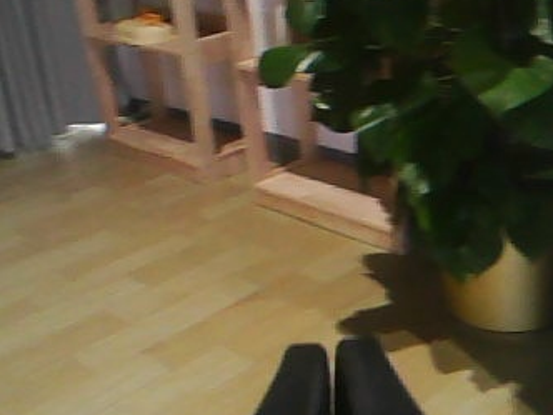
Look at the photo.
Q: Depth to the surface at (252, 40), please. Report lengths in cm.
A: 267.5 centimetres
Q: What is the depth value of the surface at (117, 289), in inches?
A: 89.0 inches
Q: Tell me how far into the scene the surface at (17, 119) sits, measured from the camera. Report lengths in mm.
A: 3369 millimetres
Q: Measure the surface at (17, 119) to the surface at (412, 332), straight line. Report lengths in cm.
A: 208.2 centimetres
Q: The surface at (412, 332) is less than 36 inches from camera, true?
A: No
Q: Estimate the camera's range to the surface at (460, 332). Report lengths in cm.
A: 189.0 centimetres
